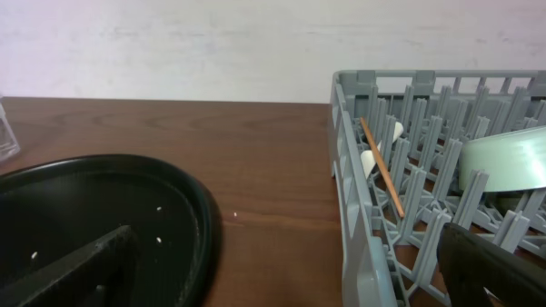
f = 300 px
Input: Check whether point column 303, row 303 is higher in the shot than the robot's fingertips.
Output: no
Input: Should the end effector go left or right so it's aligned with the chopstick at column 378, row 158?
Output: right
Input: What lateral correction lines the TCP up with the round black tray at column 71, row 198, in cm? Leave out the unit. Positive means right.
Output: -27.4
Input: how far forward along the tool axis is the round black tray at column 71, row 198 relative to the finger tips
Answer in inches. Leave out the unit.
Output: 9.1
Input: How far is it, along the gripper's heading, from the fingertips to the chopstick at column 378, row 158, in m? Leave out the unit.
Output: 0.249
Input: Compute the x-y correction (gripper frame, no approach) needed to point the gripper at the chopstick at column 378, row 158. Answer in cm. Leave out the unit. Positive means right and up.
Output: [10.9, -9.7]
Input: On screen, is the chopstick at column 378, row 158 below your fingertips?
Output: no
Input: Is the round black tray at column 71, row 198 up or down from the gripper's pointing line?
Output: down
